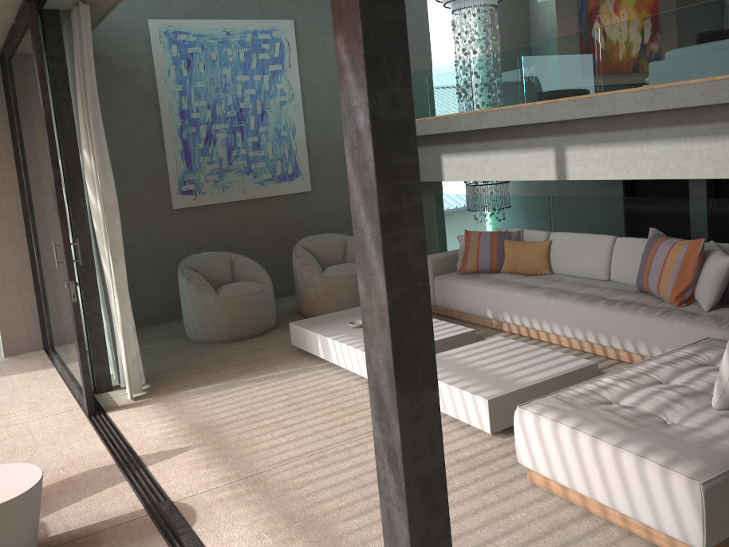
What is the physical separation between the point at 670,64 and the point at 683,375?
9.70ft

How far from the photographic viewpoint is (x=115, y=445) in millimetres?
4551

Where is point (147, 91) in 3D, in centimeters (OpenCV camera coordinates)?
(-234, -196, 744)

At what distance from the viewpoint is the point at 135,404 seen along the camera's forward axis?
524 cm

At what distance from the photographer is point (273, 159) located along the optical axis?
27.1ft

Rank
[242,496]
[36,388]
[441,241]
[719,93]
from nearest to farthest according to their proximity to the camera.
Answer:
1. [242,496]
2. [719,93]
3. [36,388]
4. [441,241]

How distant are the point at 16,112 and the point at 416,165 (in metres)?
5.84

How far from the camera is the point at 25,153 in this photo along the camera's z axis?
6.14 metres

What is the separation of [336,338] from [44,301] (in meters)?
2.98

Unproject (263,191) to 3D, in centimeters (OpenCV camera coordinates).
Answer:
(-119, -96, 823)

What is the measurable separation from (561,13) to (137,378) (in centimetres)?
769

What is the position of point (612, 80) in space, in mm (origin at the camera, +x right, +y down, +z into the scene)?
(2138, -1663, 6037)

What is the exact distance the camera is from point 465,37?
29.9 ft

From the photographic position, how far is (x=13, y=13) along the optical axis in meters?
5.05

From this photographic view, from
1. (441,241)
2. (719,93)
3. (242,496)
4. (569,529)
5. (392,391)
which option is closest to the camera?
(392,391)

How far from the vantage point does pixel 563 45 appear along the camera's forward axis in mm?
6403

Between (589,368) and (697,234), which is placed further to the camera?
(697,234)

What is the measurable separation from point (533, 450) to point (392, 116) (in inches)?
91.9

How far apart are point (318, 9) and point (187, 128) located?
2238mm

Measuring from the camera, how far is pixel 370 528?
330cm

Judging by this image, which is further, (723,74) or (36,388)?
(36,388)

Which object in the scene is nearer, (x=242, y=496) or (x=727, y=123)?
(x=242, y=496)

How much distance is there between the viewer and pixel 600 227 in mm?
7203
